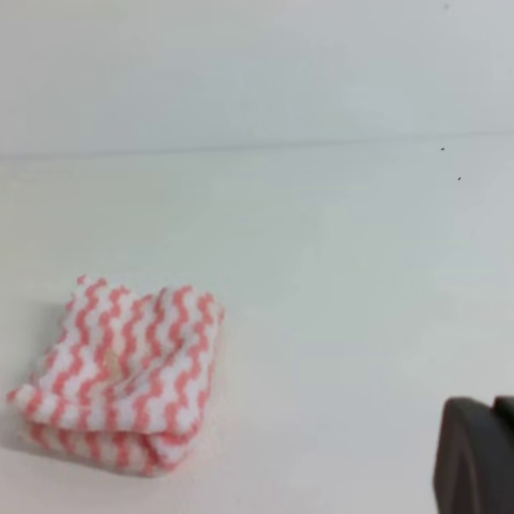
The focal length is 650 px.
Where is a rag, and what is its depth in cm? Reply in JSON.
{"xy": [122, 375], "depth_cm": 33.0}
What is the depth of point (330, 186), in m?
0.543
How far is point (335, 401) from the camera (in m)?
0.352
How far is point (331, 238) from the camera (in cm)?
47.9
